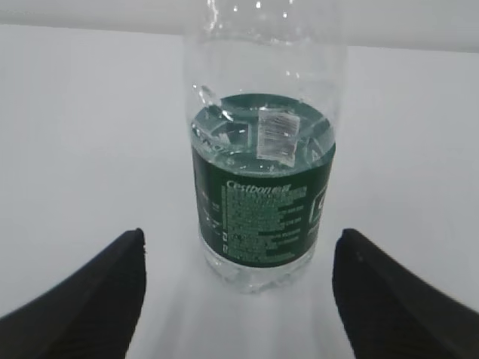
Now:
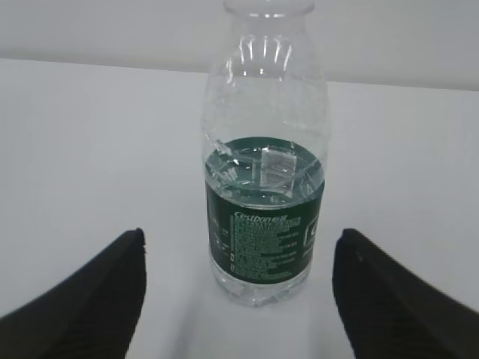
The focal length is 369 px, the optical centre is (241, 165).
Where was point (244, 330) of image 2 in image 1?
[239, 320]
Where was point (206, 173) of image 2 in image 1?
[192, 136]
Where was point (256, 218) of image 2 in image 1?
[252, 188]
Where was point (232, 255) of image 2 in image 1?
[225, 234]
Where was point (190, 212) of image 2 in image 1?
[178, 188]
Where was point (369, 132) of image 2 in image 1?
[375, 102]
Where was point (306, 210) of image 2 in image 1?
[313, 179]
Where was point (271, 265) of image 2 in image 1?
[271, 246]
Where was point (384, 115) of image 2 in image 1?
[390, 84]
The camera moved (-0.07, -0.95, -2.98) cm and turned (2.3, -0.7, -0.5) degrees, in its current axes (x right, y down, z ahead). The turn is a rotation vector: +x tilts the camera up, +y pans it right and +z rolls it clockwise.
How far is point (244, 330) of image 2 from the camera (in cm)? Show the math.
Same point in image 1: (239, 320)
Lens distortion: small
Without the rotation = (239, 320) rotated by (-2.3, 0.7, 0.5) degrees = (242, 338)
Disparity in y = 338 - 330 = 8 px, too small to triangulate
Depth ≈ 20.1 cm
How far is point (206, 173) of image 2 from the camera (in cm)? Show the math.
Same point in image 1: (192, 136)
Lens distortion: small
Without the rotation = (192, 136) rotated by (-2.3, 0.7, 0.5) degrees = (197, 150)
Disparity in y = 150 - 173 = -23 px
Pixels from centre = 150 - 165 = -15 px
Depth = (focal length · move down - pixels from centre · move ahead) / disparity = (369 · (-0.95) - (-15) · (-2.98)) / (-23) = (-350.55 - 44.7) / (-23) = -395.25 / (-23) = 17.2 cm
